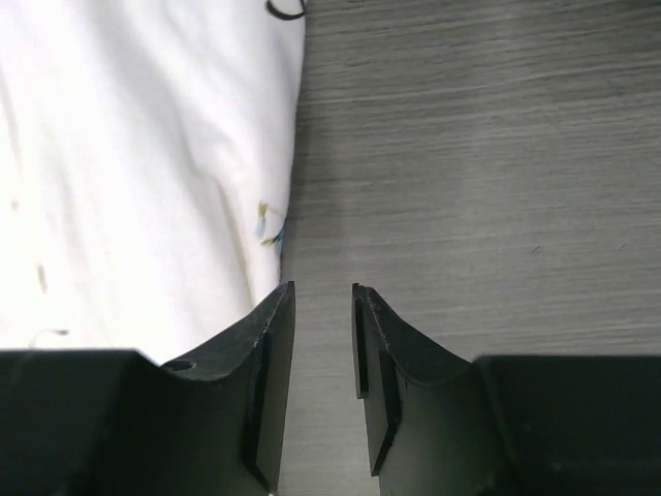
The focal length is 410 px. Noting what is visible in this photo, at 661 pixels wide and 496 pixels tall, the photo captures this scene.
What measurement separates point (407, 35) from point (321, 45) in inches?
1.40

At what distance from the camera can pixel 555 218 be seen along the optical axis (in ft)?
0.610

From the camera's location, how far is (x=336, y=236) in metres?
0.195

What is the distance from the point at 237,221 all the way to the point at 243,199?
10 mm

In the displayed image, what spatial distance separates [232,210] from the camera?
183mm

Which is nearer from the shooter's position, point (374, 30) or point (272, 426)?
point (272, 426)

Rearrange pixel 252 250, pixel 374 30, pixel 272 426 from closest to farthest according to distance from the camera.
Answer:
1. pixel 272 426
2. pixel 374 30
3. pixel 252 250

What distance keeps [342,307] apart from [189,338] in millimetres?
75

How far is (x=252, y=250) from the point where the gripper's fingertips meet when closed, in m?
0.053

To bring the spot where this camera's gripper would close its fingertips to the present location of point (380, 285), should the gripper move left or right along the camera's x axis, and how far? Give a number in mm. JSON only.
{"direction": "right", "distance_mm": 27}

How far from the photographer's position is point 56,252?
187 millimetres

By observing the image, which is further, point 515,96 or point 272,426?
point 515,96

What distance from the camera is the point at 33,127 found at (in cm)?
17.6

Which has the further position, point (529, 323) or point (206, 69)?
point (529, 323)

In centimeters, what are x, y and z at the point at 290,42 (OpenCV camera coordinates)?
(-1.7, -8.3, 16.4)

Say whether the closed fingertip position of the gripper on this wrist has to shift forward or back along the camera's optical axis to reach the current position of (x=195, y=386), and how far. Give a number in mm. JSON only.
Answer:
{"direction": "back", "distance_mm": 105}

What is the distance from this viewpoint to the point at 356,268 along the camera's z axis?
0.199 m

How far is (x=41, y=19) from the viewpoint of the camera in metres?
0.163

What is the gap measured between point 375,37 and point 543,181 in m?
0.097

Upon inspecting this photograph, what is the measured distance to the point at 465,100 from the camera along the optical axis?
172 mm

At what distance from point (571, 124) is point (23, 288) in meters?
0.272

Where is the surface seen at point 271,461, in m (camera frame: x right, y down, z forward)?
(-0.014, 0.049, 0.092)

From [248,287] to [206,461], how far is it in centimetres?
13.7

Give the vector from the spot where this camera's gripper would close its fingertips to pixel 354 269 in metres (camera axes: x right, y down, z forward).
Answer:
(0.014, -0.007, 0.050)

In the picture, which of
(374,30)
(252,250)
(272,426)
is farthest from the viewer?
(252,250)

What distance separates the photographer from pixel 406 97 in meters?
0.173

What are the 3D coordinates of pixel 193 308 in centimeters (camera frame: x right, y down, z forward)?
(-6.4, 2.8, 18.7)
